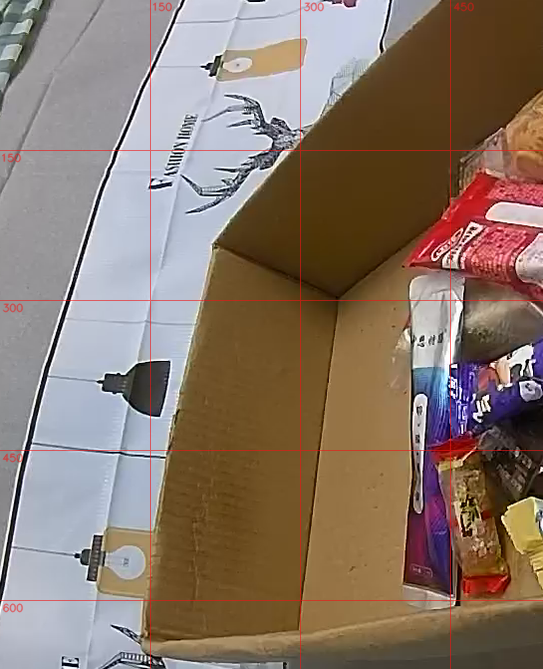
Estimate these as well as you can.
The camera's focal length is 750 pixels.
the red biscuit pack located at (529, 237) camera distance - 292 millimeters.
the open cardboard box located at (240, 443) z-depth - 467 millimeters.
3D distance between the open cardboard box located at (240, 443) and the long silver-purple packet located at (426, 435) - 165 millimeters.
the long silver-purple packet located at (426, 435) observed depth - 331 millimeters.
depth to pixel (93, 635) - 589 millimeters.
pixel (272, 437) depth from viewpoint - 479 millimeters.
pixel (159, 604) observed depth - 401 millimeters.
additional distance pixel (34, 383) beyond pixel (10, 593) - 100 millimeters.
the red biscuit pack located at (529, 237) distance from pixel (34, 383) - 533 millimeters.
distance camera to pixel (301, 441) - 489 millimeters.
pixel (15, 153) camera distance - 848 millimeters.
